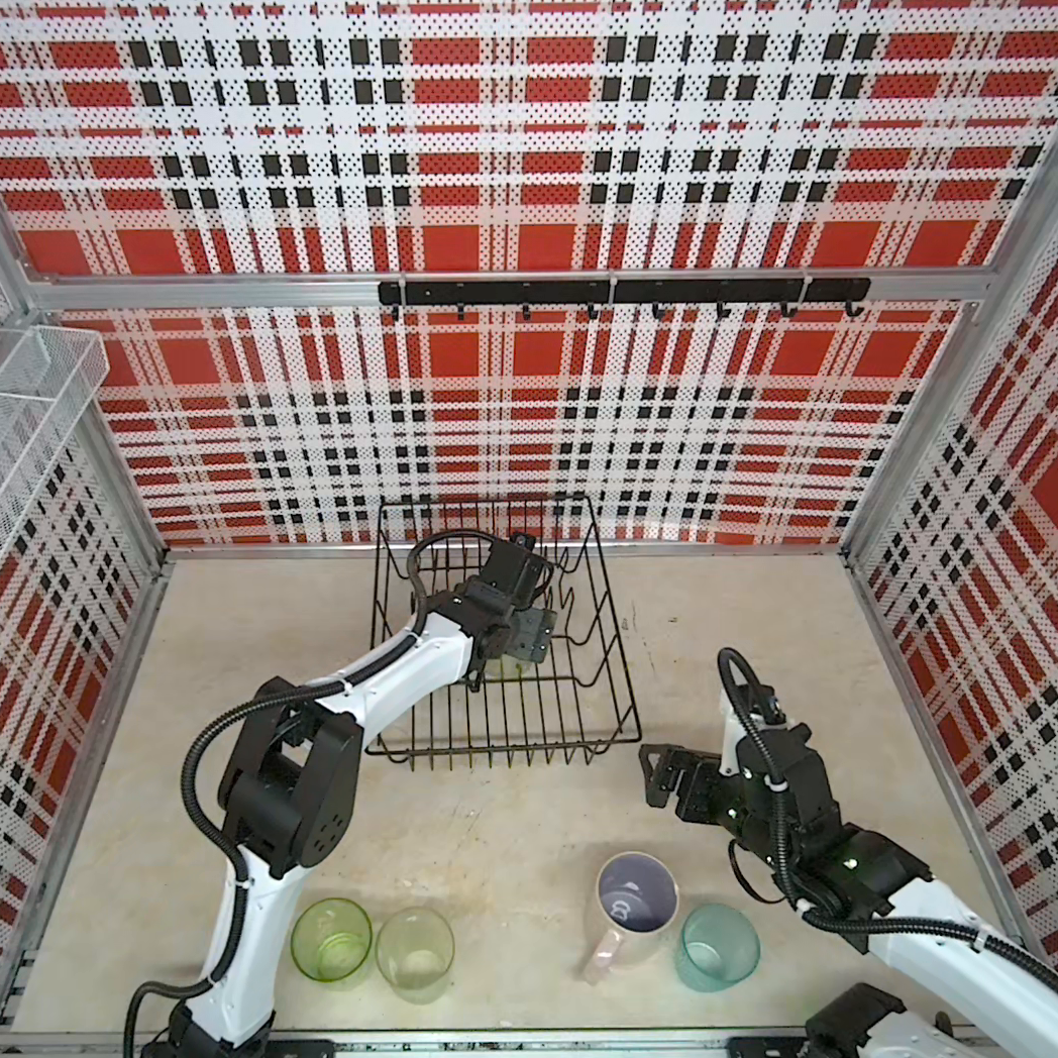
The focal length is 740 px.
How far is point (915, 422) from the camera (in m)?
1.063
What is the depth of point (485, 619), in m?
0.729
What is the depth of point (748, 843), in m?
0.668
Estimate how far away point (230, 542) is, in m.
1.285
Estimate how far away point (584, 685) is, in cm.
106.6
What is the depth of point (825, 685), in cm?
106.5
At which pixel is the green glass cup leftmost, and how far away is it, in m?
(332, 934), 0.832 m
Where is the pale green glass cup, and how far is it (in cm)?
(415, 935), 73.9 cm
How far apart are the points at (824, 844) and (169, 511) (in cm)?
106.2
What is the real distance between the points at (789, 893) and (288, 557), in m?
0.954
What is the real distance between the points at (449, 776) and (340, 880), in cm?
18.3
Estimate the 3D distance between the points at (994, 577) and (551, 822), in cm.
65.0
